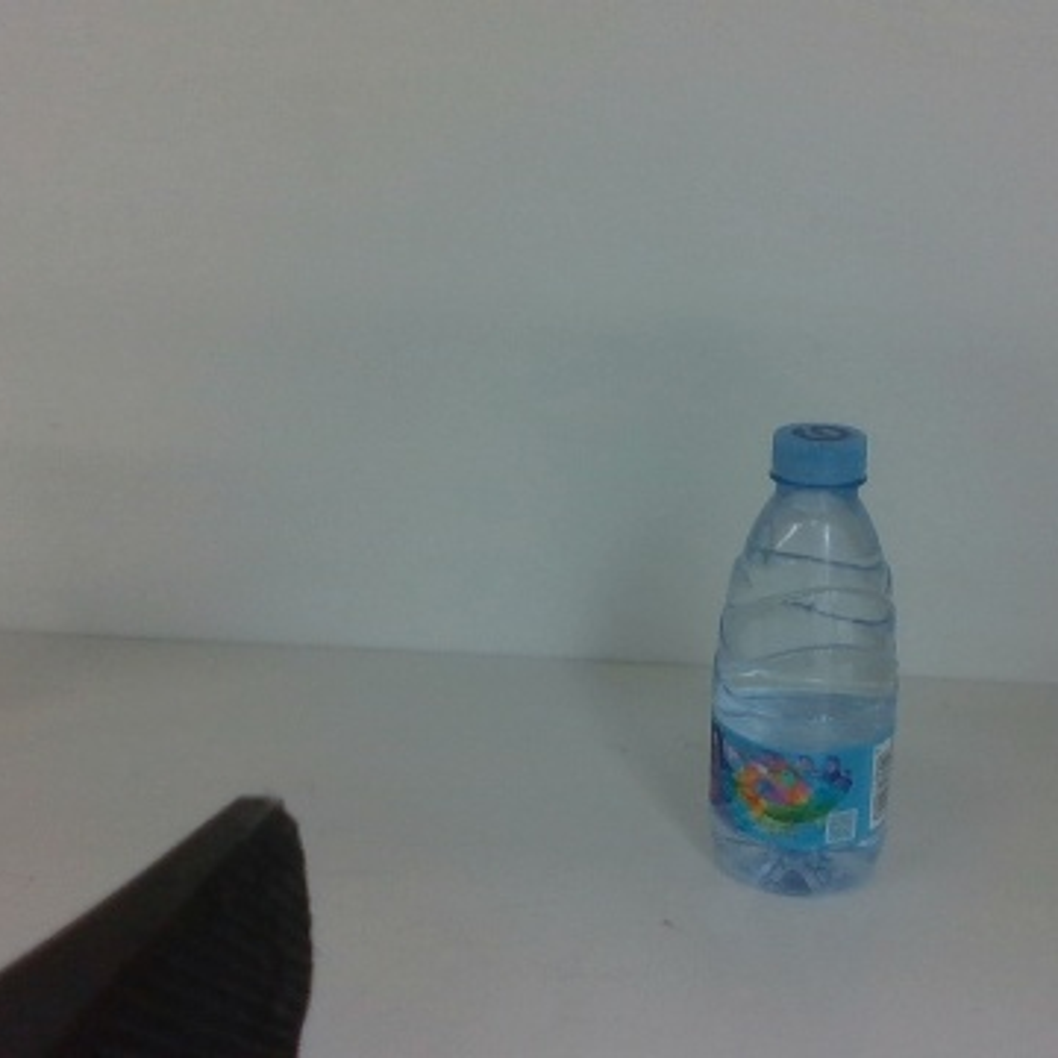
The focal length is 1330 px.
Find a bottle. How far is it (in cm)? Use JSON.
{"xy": [806, 627], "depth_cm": 45.5}
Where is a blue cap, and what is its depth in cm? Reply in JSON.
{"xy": [821, 451], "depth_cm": 43.8}
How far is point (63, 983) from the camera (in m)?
0.08
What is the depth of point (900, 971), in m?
0.45
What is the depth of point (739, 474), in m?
0.65
